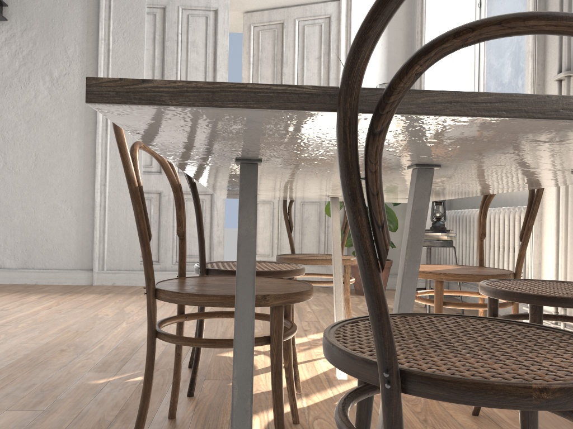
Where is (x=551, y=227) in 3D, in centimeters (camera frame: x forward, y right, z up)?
(251, 134, -4)

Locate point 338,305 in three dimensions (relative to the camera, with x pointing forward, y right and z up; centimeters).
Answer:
(209, 22, -36)

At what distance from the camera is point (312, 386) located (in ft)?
6.21

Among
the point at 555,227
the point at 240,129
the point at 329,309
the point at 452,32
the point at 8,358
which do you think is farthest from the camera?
the point at 329,309

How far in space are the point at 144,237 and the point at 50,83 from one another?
411 centimetres

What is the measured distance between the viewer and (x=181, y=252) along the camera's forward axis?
1524 millimetres

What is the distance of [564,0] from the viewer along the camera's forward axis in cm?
244

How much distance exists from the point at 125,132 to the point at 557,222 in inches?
147

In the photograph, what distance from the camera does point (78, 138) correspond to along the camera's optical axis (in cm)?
466

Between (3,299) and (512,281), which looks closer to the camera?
(512,281)

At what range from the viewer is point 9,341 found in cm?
247

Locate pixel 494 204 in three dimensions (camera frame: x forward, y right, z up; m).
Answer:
(3.69, 1.54, 0.11)

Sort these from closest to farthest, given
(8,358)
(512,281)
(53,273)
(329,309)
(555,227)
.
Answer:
(512,281) → (8,358) → (555,227) → (329,309) → (53,273)

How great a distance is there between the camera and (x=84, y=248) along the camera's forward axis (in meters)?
4.65

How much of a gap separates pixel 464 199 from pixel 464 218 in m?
0.50

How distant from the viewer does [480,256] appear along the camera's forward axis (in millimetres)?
2167

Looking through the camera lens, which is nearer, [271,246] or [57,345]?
[57,345]

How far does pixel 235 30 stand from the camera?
5703 millimetres

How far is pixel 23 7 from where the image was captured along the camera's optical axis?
463cm

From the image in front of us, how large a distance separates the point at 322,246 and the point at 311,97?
4337 mm

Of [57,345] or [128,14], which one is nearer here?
[57,345]

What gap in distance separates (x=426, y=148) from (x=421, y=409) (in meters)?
1.17

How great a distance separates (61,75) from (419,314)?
4.63 metres
